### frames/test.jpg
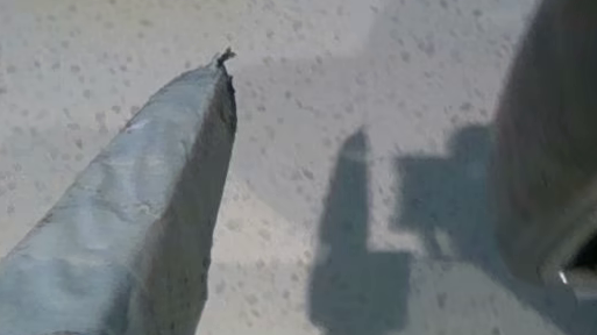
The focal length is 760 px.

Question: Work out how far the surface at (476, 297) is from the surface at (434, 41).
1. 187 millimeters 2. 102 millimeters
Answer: 2

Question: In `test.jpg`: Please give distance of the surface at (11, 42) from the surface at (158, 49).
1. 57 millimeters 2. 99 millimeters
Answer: 1

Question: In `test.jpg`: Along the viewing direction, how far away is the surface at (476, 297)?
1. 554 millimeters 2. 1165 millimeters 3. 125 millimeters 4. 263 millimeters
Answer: 4

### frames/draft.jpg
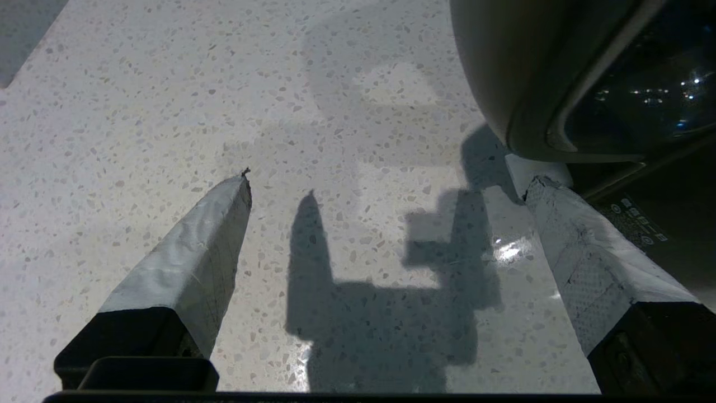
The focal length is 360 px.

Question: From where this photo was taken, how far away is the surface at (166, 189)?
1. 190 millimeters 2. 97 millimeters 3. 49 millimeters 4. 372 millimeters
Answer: 1

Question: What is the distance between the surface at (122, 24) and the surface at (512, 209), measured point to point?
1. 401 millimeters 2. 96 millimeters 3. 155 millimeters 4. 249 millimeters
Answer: 4

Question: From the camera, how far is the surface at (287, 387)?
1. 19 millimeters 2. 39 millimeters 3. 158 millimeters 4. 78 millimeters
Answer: 3

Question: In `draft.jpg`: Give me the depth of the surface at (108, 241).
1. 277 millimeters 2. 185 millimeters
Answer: 2

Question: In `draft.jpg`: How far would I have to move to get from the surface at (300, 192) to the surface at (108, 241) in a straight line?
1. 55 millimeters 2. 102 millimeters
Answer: 2

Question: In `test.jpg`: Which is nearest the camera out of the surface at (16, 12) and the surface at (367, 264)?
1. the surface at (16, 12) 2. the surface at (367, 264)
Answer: 2

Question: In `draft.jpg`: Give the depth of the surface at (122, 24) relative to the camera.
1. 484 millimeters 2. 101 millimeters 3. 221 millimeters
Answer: 3

